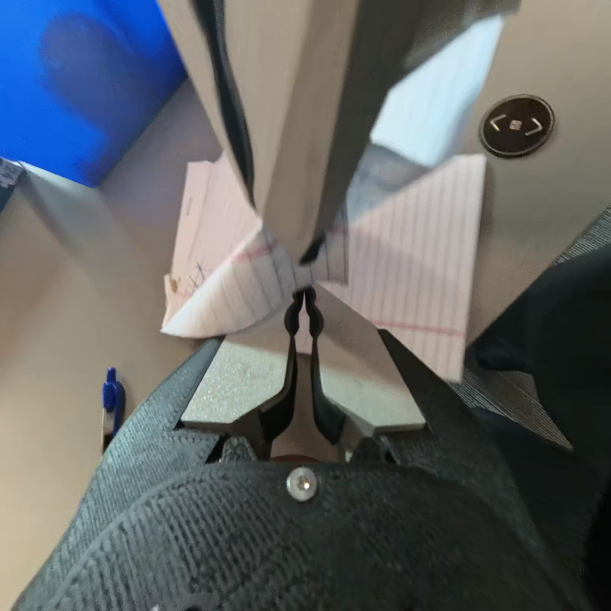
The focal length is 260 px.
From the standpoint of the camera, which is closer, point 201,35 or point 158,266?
point 201,35

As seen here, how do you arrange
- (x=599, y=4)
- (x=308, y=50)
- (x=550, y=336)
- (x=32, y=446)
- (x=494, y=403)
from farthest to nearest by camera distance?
(x=494, y=403) → (x=32, y=446) → (x=550, y=336) → (x=599, y=4) → (x=308, y=50)

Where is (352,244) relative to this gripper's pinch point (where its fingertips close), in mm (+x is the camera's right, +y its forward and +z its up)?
(30, 12, 24)

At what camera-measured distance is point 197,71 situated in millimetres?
54

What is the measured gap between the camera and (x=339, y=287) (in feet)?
0.539

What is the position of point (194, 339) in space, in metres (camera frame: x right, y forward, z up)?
(-0.084, 0.194, -0.026)

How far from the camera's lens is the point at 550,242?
136 millimetres

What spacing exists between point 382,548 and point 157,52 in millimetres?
295

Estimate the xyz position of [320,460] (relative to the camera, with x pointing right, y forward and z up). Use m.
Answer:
(0.009, 0.162, -0.098)

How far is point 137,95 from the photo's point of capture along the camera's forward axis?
0.200 metres

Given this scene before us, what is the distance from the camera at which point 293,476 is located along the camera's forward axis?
52mm

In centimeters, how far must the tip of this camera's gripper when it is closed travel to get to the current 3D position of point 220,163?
12.4

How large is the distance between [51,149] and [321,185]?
10.07 inches

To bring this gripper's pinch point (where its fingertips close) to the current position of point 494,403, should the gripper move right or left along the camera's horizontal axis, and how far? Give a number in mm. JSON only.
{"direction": "right", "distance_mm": 566}

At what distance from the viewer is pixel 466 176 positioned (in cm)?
14.9

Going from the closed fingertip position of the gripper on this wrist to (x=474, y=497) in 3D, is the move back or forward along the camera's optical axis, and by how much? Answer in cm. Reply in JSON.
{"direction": "back", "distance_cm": 10.1}

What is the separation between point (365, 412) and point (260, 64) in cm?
7.3

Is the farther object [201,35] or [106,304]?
[106,304]

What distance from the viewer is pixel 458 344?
146 mm

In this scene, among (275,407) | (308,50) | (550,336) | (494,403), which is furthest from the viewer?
(494,403)

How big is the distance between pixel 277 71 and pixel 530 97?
0.189 m

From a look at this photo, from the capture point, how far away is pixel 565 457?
171 millimetres

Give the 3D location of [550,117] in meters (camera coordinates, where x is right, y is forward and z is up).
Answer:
(0.133, 0.140, 0.102)

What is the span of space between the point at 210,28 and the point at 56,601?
3.68 inches

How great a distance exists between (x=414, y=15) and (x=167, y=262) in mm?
215

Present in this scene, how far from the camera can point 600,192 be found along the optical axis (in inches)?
5.20

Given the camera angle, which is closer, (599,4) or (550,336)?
(599,4)
